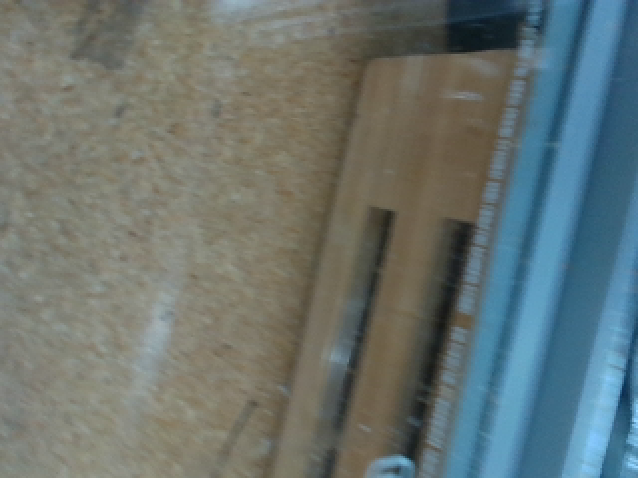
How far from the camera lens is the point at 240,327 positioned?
0.17 metres

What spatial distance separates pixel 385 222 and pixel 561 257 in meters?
0.05

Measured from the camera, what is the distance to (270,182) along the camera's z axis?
16.4 centimetres

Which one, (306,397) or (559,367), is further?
(306,397)

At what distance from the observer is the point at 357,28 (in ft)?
0.58

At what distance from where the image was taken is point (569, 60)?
0.13m

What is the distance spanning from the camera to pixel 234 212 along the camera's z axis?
6.21 inches

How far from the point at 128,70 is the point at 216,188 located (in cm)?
3.5

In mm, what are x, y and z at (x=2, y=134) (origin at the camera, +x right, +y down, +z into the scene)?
(-62, -19, 116)

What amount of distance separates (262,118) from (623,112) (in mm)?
85

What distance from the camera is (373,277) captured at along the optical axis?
16.9cm

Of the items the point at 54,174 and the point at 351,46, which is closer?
the point at 54,174

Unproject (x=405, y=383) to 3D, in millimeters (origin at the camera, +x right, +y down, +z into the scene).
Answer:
(20, 38, 158)

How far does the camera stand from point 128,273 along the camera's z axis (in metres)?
0.14

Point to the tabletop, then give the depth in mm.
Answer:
[140, 239], 141 mm

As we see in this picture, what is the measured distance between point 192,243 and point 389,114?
0.217 feet

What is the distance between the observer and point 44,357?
13.0cm
